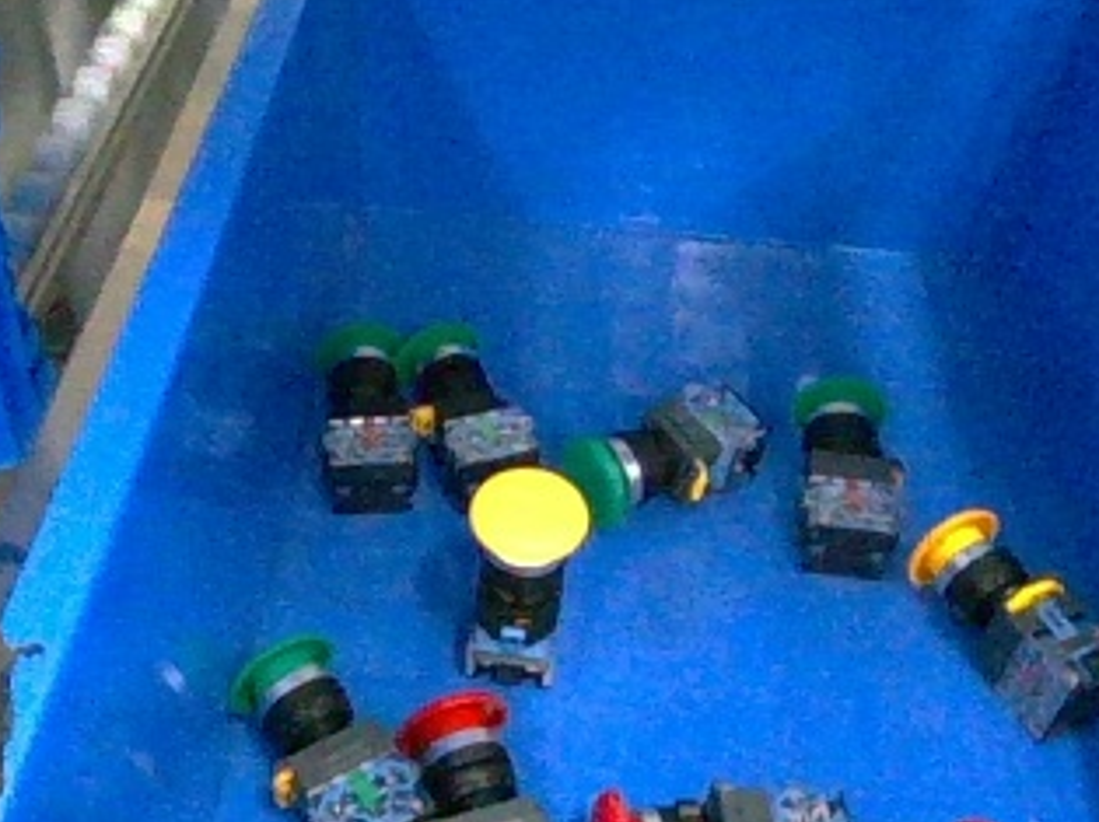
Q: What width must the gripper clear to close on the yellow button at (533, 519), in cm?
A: 4.2 centimetres
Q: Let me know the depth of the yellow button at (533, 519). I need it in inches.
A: 19.5 inches
